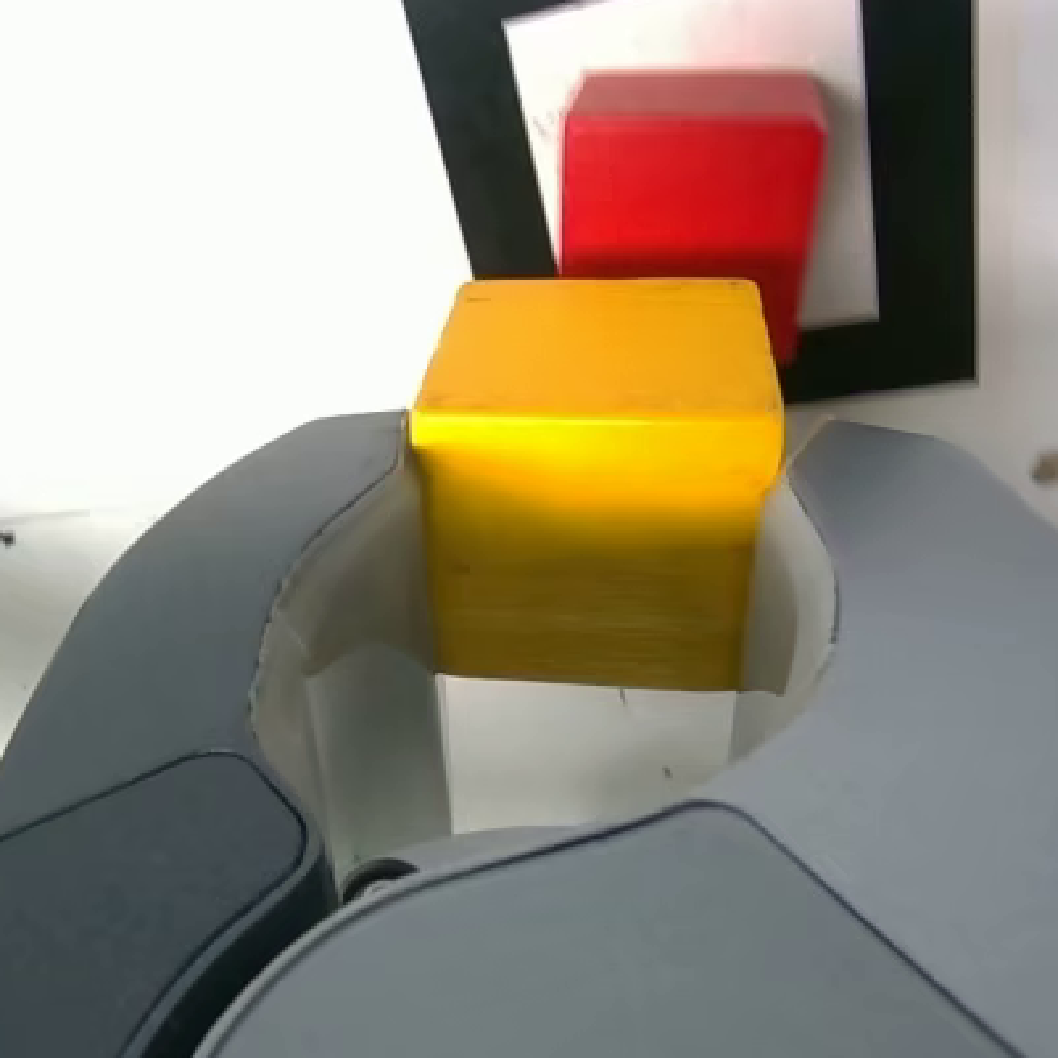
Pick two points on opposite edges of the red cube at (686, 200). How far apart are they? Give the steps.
Actual size ≈ 4.0 cm
Opposite edges: (562, 181), (814, 221)
Apparent size = √((814 - 562)² + (221 - 181)²) = 255 px
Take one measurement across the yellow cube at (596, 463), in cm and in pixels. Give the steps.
Actual size ≈ 5.2 cm
Opposite edges: (596, 283), (596, 682)
Apparent size = 682 - 283 = 399 px
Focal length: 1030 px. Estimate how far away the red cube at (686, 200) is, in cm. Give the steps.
Depth = focal length · actual size / apparent size = 1030 · 4.0 / 255 = 16.2 cm
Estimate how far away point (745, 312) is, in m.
0.127
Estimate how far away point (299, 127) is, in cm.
21.2
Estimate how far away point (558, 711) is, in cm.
28.4
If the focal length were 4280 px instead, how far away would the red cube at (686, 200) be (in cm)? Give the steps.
Depth = focal length · actual size / apparent size = 4280 · 4.0 / 255 = 67.1 cm
